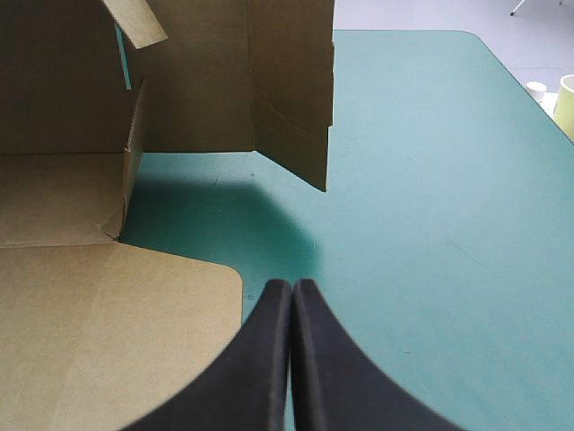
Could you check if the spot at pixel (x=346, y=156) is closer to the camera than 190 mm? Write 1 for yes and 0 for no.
0

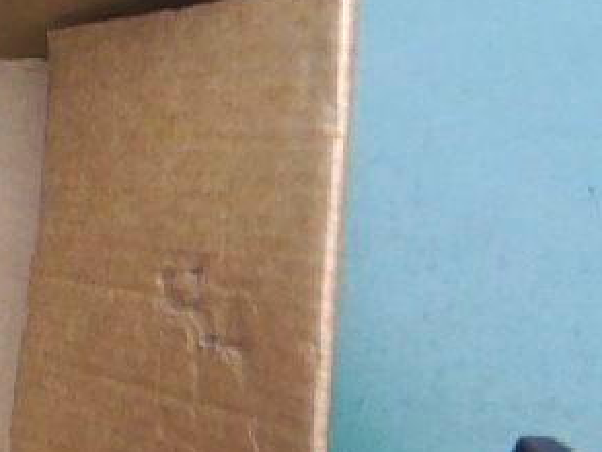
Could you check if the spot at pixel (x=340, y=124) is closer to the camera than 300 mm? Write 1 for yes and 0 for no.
1

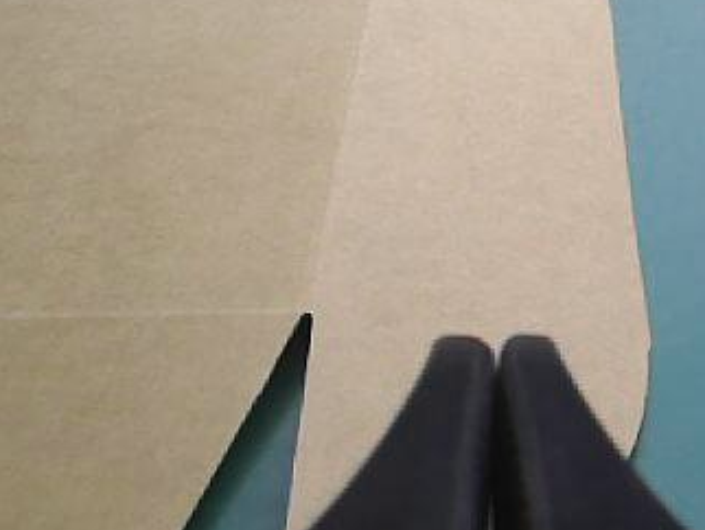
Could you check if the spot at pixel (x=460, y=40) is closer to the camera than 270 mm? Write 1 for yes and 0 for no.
0

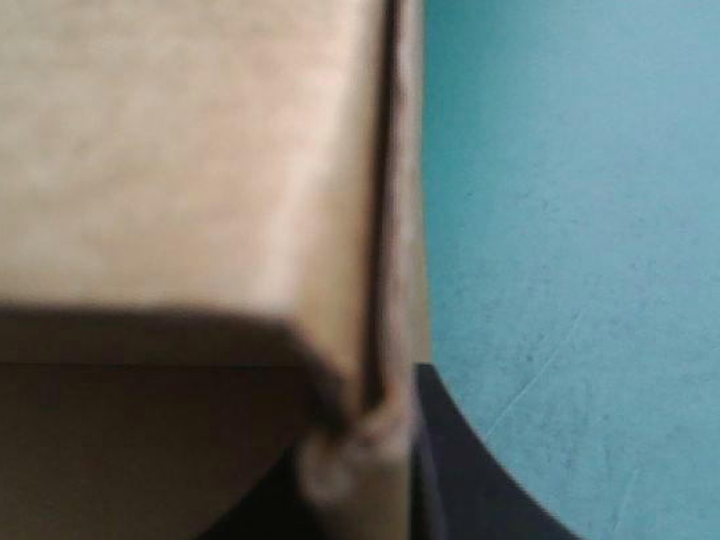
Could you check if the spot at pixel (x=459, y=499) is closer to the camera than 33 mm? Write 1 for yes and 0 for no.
0

